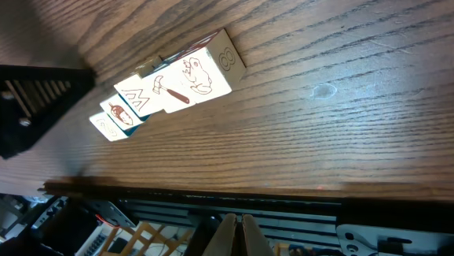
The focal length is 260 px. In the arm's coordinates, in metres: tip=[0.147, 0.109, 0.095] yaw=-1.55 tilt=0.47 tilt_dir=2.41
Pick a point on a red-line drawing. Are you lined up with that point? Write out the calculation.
Red-line drawing: pixel (197, 76)
Spot straight below the gripper: (291, 81)
Offset right in the image ≈ -0.054 m
Offset up in the image ≈ 0.010 m
Image right, in the arm's axes = (cos(yaw), sin(yaw)) = (cos(-1.55), sin(-1.55)) = (0.021, -1.000)
Image up, in the arm's axes = (-sin(yaw), cos(yaw)) = (1.000, 0.021)
Move = offset right × image right + offset up × image up = -0.054 × (0.021, -1.000) + 0.010 × (1.000, 0.021) = (0.009, 0.054) m
Target = tip + move = (0.147, 0.109) + (0.009, 0.054) = (0.156, 0.163) m
Distance to move = √(0.009² + 0.054²) = 0.055 m
Lined up (within 0.02 m)? 0.055 ≥ 0.02, so no
